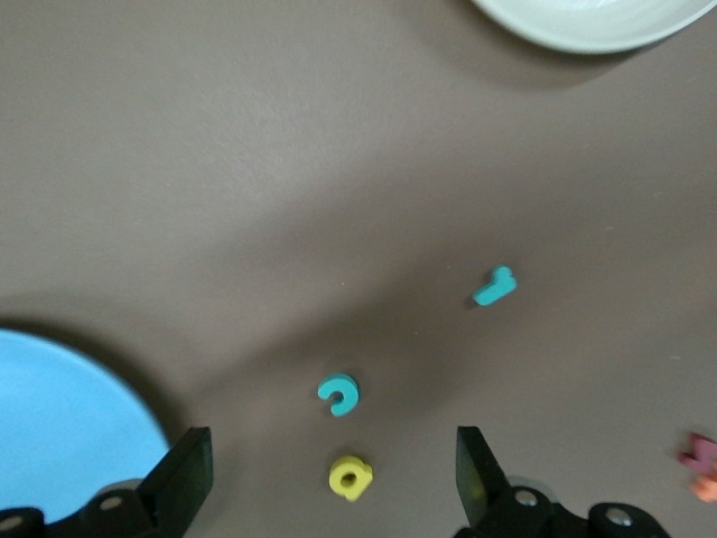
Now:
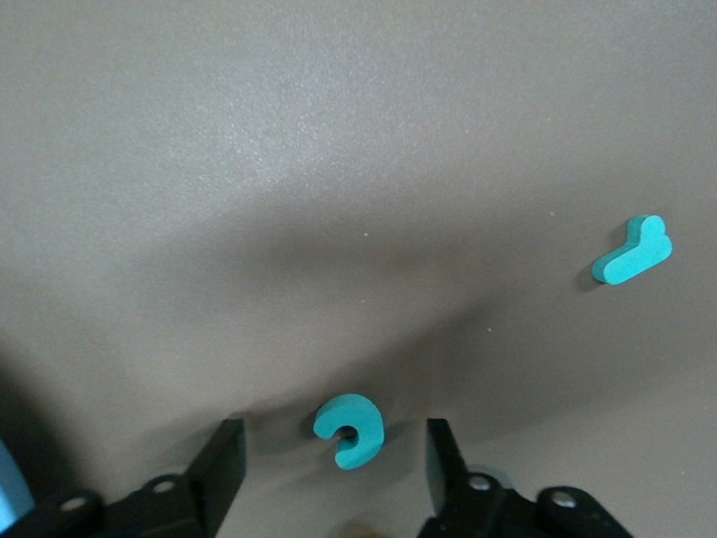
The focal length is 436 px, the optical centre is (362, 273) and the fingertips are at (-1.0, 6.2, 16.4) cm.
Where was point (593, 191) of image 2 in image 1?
[470, 252]
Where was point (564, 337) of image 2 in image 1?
[458, 336]
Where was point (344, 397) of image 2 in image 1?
[335, 375]
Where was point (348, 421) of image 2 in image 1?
[338, 388]
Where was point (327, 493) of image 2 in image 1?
[327, 429]
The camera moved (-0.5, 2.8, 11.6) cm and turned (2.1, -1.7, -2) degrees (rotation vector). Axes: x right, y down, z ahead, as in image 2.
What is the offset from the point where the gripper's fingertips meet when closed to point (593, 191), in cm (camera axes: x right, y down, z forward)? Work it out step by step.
Match in image 1: (470, 252)
Lens distortion: small
Corrected for the turn = (470, 252) rotated by (-2.1, 1.7, 2) degrees = (484, 272)
Shift in x = 484 - 593 = -109 px
Pixels from centre = 484 - 362 = 122 px
Depth = (focal length * move right - pixels from centre * move ahead) / shift = (436 * (-0.5) - 122 * 11.6) / (-109) = (-218 - 1415.2) / (-109) = -1633.2 / (-109) = 15.0 cm
Right of the camera = (x - centre x) * depth / focal length = (593 - 362) * 15.0 / 436 = 7.9 cm
Down from the camera = (y - centre y) * depth / focal length = (191 - 273) * 15.0 / 436 = -2.8 cm
From the fingertips = (right, down, depth) - fingertips = (7.9, -2.8, 15.0) - (-1.0, 6.2, 16.4) = (8.9, -9.0, -1.4) cm
Would the fingertips close on that exact spot? no
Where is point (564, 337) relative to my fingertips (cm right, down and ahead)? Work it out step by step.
Match in image 1: (458, 336)
Lens distortion: small
Corrected for the turn = (458, 336) rotated by (-2.1, 1.7, 2) degrees = (470, 356)
Shift in x = 470 - 564 = -94 px
Pixels from centre = 470 - 362 = 108 px
Depth = (focal length * move right - pixels from centre * move ahead) / shift = (436 * (-0.5) - 108 * 11.6) / (-94) = (-218 - 1252.8) / (-94) = -1470.8 / (-94) = 15.6 cm
Right of the camera = (x - centre x) * depth / focal length = (564 - 362) * 15.6 / 436 = 7.2 cm
Down from the camera = (y - centre y) * depth / focal length = (337 - 273) * 15.6 / 436 = 2.3 cm
From the fingertips = (right, down, depth) - fingertips = (7.2, 2.3, 15.6) - (-1.0, 6.2, 16.4) = (8.2, -3.9, -0.8) cm
Would the fingertips close on that exact spot? no
